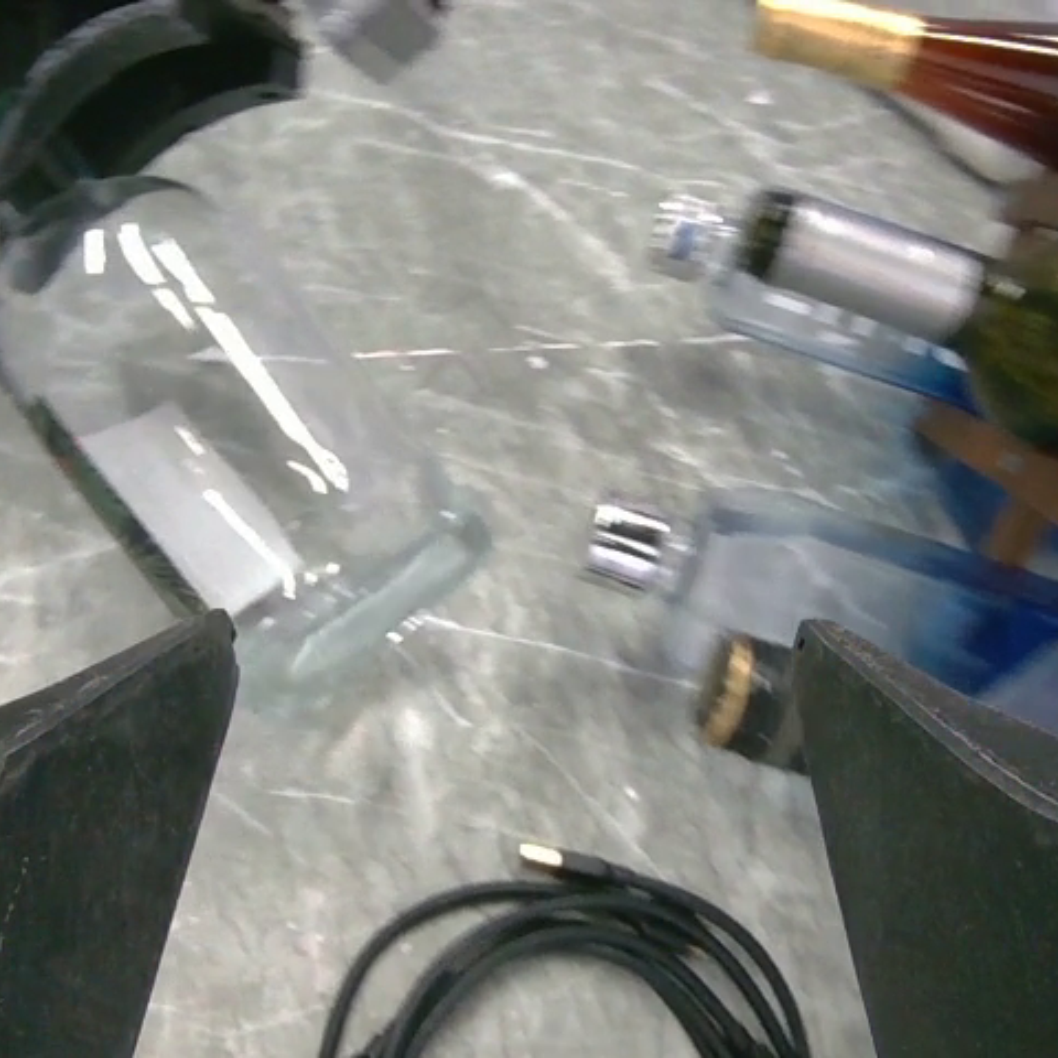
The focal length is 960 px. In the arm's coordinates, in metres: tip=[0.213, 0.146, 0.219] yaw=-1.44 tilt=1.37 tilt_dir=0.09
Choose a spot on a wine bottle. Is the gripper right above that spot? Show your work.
Wine bottle: pixel (1054, 87)
Spot straight below the gripper: (414, 866)
Error right in the image ~ 0.225 m
Error up in the image ~ 0.279 m
Image right, in the arm's axes = (cos(yaw), sin(yaw)) = (cos(-1.44), sin(-1.44)) = (0.130, -0.991)
Image up, in the arm's axes = (-sin(yaw), cos(yaw)) = (0.991, 0.130)
Move = error right * image right + error up * image up = 0.225 * (0.130, -0.991) + 0.279 * (0.991, 0.130) = (0.306, -0.187) m
New position = tip + move = (0.213, 0.146) + (0.306, -0.187) = (0.519, -0.041) m
Distance to move = sqrt(0.306**2 + (-0.187)**2) = 0.359 m
Lined up (within 0.02 m)? 0.359 >= 0.02, so no
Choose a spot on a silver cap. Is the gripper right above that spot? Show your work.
Silver cap: pixel (627, 530)
Spot straight below the gripper: (414, 866)
Error right in the image ~ 0.059 m
Error up in the image ~ 0.096 m
Image right, in the arm's axes = (cos(yaw), sin(yaw)) = (cos(-1.44), sin(-1.44)) = (0.130, -0.991)
Image up, in the arm's axes = (-sin(yaw), cos(yaw)) = (0.991, 0.130)
Move = error right * image right + error up * image up = 0.059 * (0.130, -0.991) + 0.096 * (0.991, 0.130) = (0.103, -0.046) m
New position = tip + move = (0.213, 0.146) + (0.103, -0.046) = (0.316, 0.100) m
Distance to move = sqrt(0.103**2 + (-0.046)**2) = 0.113 m
Lined up (within 0.02 m)? 0.113 >= 0.02, so no
